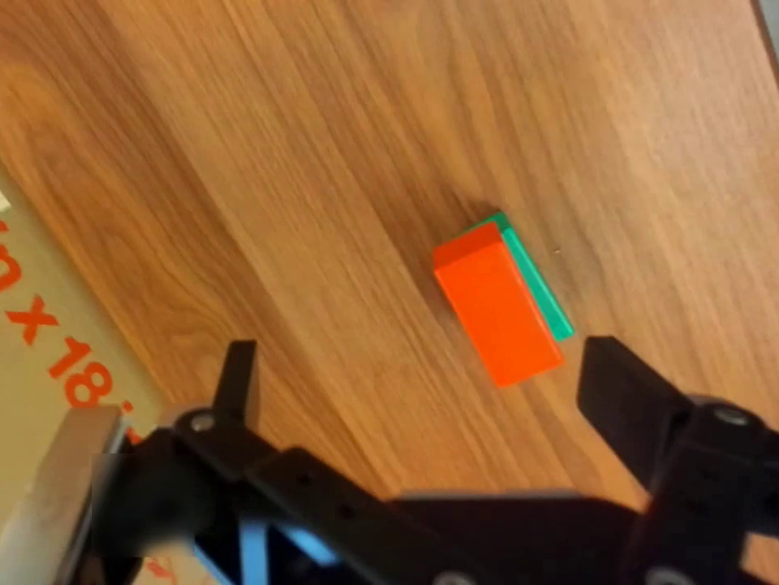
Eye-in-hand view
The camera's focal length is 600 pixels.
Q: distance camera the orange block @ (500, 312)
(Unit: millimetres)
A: 267
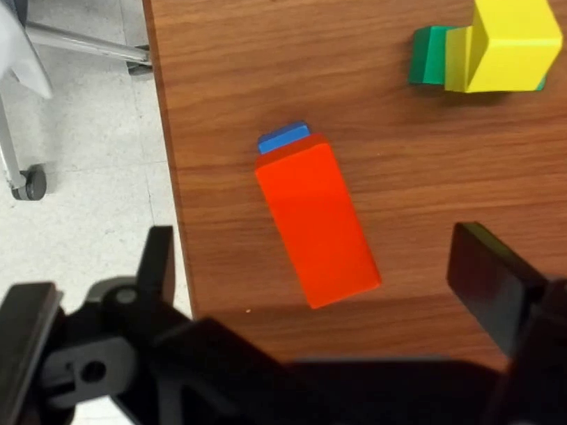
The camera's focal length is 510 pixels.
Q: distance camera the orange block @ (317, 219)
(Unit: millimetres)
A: 184
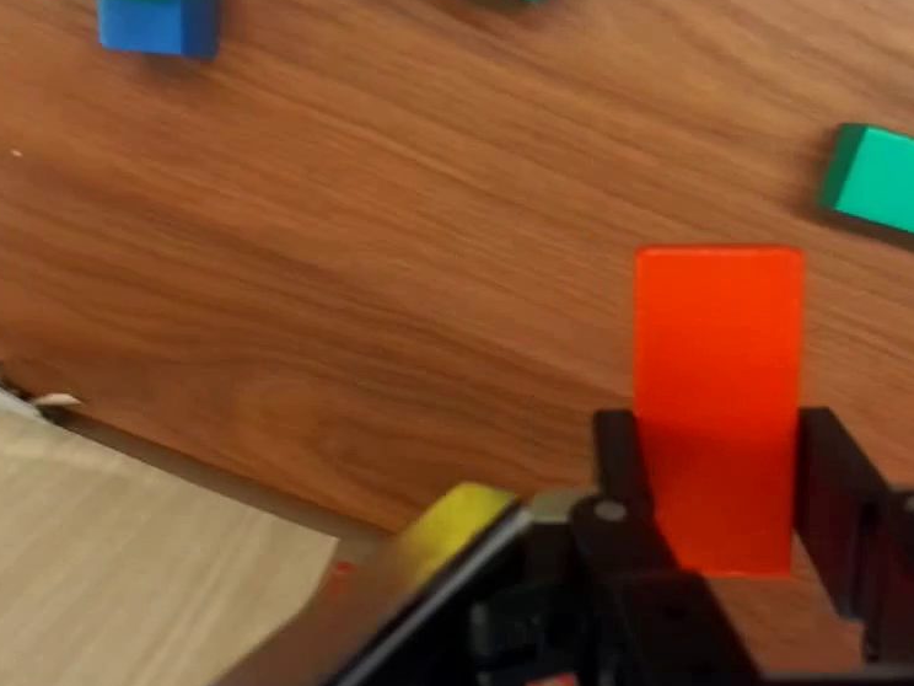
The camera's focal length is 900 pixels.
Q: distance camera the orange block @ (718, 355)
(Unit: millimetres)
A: 159
